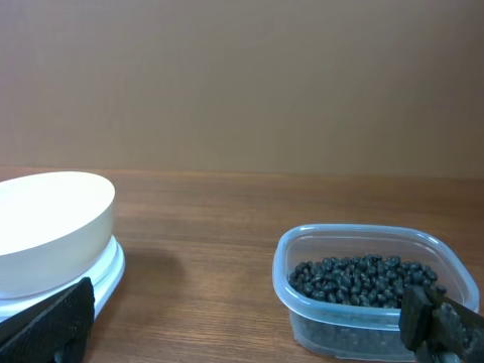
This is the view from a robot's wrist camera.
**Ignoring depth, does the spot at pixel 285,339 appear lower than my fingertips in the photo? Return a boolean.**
true

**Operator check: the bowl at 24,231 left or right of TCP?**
left

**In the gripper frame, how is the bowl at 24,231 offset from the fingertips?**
26.8 cm to the left, then 13.9 cm down, then 24.6 cm forward

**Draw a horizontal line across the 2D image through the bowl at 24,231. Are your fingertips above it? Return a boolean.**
false

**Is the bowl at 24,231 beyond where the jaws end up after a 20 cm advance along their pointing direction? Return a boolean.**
true

